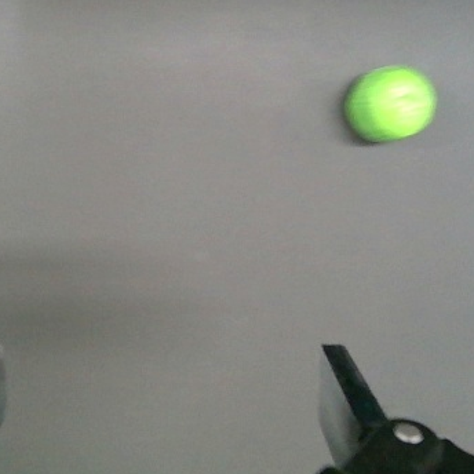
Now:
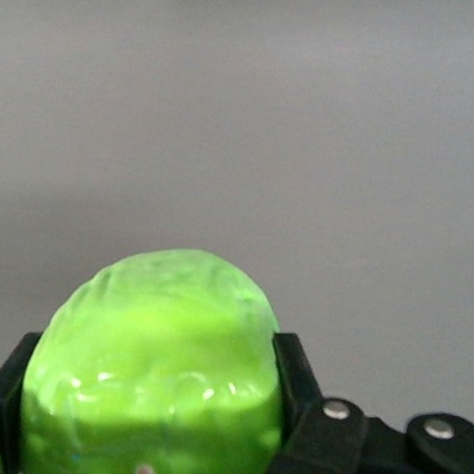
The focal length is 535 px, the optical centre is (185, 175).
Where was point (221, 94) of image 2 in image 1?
[65, 87]
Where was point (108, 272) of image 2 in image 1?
moved
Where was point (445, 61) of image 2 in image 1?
[273, 60]
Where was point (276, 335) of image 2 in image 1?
on the gripper
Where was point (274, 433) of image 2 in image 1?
moved
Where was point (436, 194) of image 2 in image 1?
[270, 186]
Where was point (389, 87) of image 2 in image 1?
[222, 83]
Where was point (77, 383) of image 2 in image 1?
moved
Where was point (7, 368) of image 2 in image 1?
on the gripper
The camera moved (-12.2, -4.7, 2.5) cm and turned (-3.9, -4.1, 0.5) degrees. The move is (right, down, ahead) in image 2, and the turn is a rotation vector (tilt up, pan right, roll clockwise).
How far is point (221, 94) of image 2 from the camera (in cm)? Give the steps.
Same point in image 1: (65, 87)
Lens distortion: small
With the camera's turn undone = (65, 87) rotated by (3.9, 4.1, -0.5) degrees = (102, 51)
Shift in x = 102 - 221 = -119 px
Pixels from centre = 102 - 185 = -83 px
Depth = (focal length · move right - pixels from centre · move ahead) / shift = (535 · (-12.2) - (-83) · 2.5) / (-119) = (-6527 - (-207.5)) / (-119) = -6319.5 / (-119) = 53.1 cm
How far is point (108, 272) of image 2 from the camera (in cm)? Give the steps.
Same point in image 1: it moved, so can't triangulate
Depth ≈ 13.8 cm
